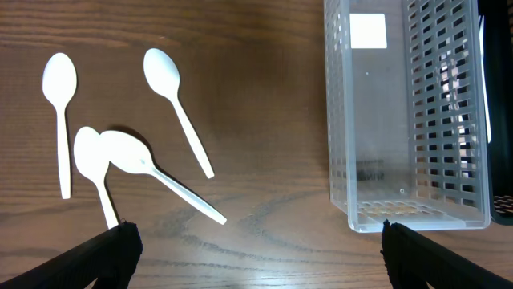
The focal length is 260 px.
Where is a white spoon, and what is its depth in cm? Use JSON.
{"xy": [59, 75], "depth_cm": 29.8}
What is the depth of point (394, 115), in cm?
32.1
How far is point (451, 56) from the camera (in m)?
0.258
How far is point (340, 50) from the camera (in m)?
0.257
